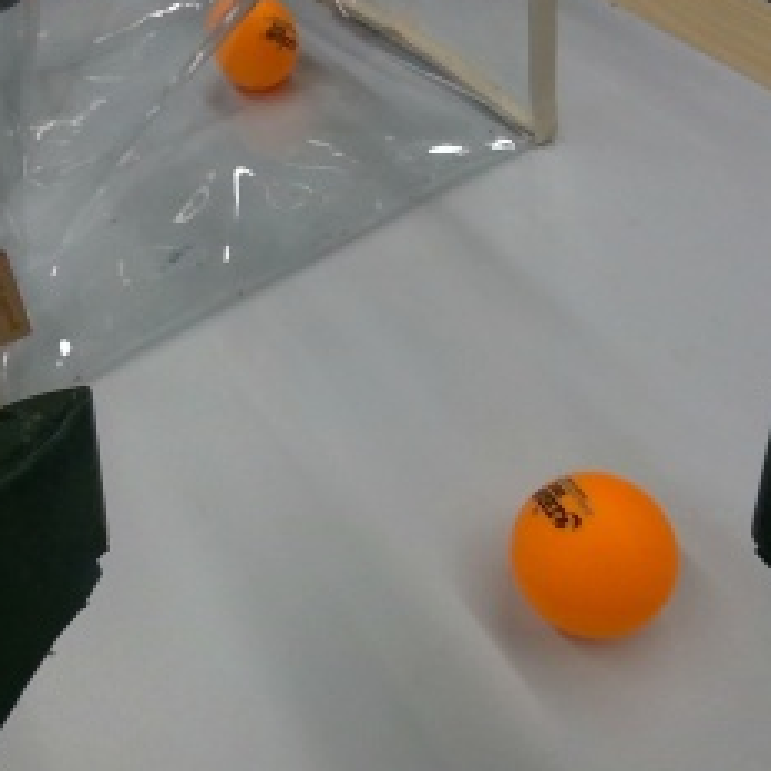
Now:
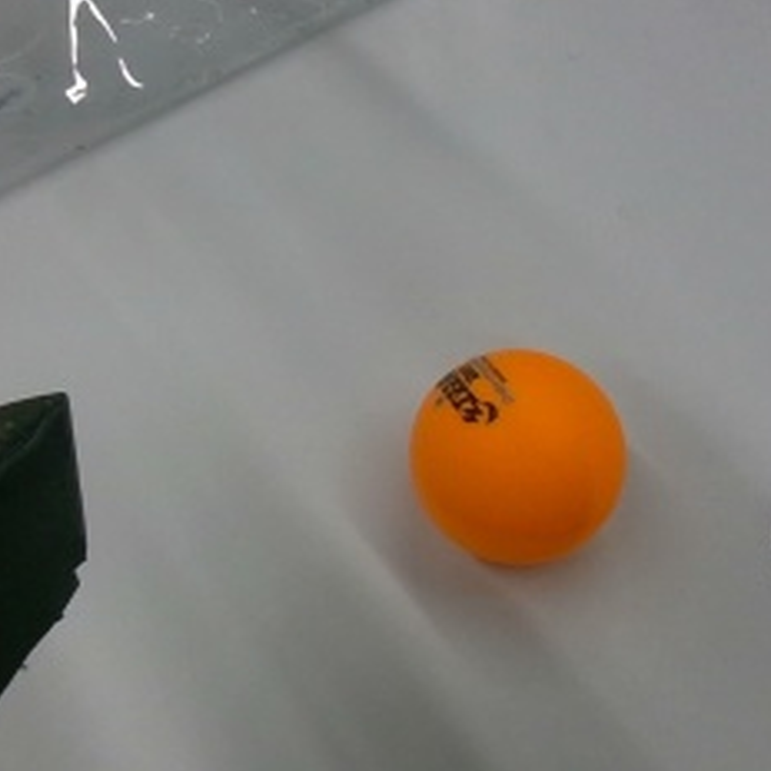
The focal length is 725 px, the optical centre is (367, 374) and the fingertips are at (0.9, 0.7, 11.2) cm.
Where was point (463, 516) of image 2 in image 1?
[552, 600]
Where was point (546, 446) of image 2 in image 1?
[617, 547]
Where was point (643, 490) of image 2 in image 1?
[693, 584]
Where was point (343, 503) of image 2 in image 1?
[458, 590]
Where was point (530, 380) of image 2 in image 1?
[604, 496]
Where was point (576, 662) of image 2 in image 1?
[643, 719]
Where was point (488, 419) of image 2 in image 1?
[574, 526]
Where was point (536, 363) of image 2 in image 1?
[609, 484]
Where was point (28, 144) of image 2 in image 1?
[199, 290]
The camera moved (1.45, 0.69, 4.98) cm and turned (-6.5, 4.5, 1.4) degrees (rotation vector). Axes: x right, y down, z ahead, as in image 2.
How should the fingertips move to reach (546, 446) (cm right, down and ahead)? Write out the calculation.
In image 1: (617, 547)
Lens distortion: small
Without the rotation = (617, 547) rotated by (6.5, -4.5, -1.4) degrees = (554, 454)
Parallax in x = 554 − 546 = 8 px, too small to triangulate
Depth by eye ≈ 11.8 cm
Right of the camera = (x − centre x) × depth / focal length = (546 − 367) × 11.8 / 725 = 2.9 cm
Down from the camera = (y − centre y) × depth / focal length = (446 − 374) × 11.8 / 725 = 1.2 cm
From the fingertips = (right, down, depth) − fingertips = (2.9, 1.2, 11.8) − (0.9, 0.7, 11.2) = (2.0, 0.5, 0.6) cm
Between the fingers? maybe
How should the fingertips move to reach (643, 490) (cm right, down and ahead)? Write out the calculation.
In image 1: (693, 584)
Lens distortion: small, but the shift is too small to rely on once the turn is undone
Depth by eye ≈ 15.4 cm
Right of the camera = (x − centre x) × depth / focal length = (643 − 367) × 15.4 / 725 = 5.9 cm
Down from the camera = (y − centre y) × depth / focal length = (490 − 374) × 15.4 / 725 = 2.5 cm
From the fingertips = (right, down, depth) − fingertips = (5.9, 2.5, 15.4) − (0.9, 0.7, 11.2) = (5.0, 1.8, 4.2) cm
Between the fingers? no
